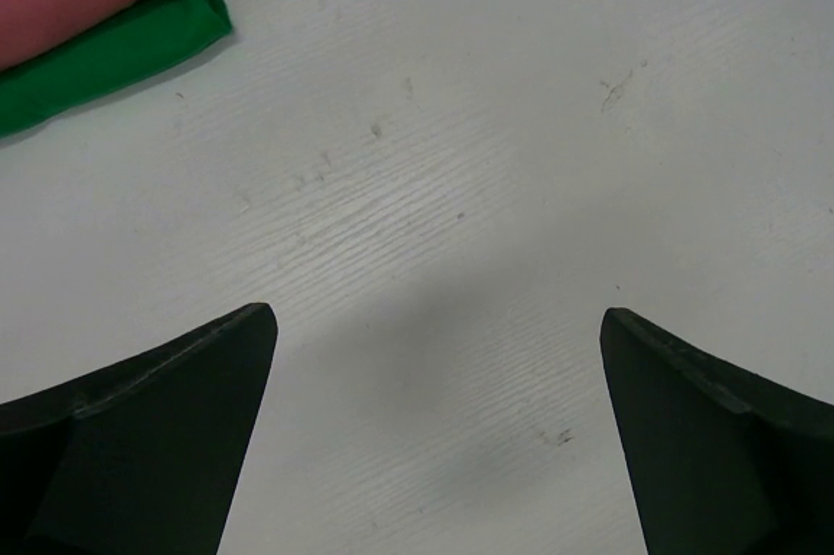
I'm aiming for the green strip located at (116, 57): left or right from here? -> Left.
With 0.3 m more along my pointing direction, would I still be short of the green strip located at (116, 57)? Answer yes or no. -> No
